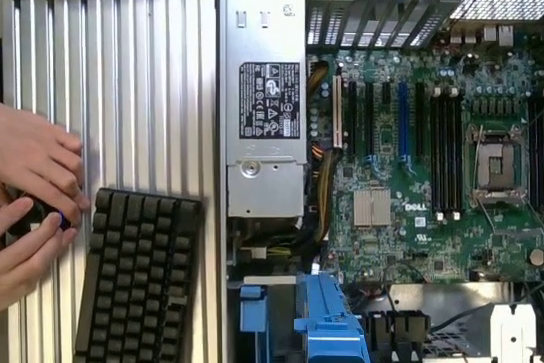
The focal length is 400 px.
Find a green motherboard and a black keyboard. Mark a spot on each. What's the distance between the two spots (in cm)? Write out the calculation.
Green motherboard: at (449, 181), depth ≈ 48.2 cm
Black keyboard: at (140, 259), depth ≈ 45.5 cm
Offset in the image plane ≈ 38.0 cm
Depth offset = 48.2 - 45.5 = 2.7 cm
Distance = √(offset in the image plane² + depth offset²) = √(38.0² + 2.7²) = 38.1 cm
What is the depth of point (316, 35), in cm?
44.7
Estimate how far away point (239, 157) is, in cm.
32.7
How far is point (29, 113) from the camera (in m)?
0.470
